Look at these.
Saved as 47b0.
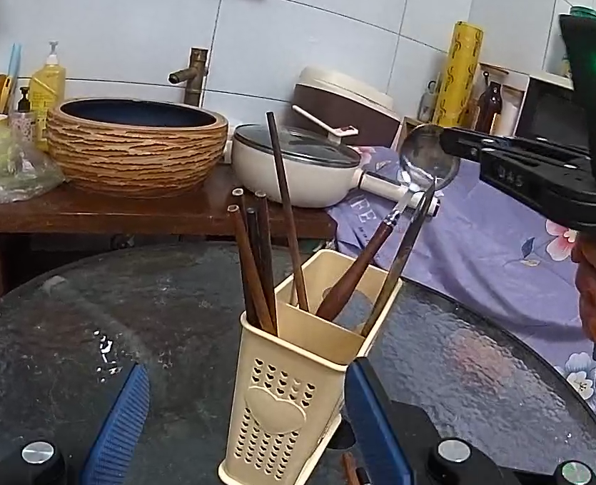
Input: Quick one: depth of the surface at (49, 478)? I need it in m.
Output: 0.067 m
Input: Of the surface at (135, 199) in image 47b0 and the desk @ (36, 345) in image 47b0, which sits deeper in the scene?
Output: the surface at (135, 199) in image 47b0
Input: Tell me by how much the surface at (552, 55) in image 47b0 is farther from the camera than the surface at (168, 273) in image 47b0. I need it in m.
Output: 0.529 m
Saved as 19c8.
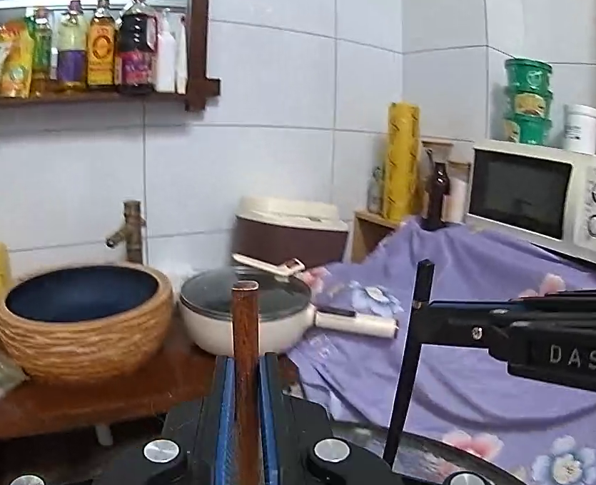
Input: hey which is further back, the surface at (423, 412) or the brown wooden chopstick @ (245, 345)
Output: the surface at (423, 412)
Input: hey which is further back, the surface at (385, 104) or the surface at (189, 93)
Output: the surface at (385, 104)
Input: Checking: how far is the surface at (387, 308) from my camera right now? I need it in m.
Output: 0.955 m
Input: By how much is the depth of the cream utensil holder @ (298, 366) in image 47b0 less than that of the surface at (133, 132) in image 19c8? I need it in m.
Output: 0.819 m
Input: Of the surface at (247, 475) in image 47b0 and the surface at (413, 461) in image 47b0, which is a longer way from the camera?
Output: the surface at (247, 475) in image 47b0
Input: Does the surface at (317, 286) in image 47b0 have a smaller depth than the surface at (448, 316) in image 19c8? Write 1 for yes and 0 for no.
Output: 0
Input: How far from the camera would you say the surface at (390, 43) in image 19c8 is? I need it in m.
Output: 1.427 m
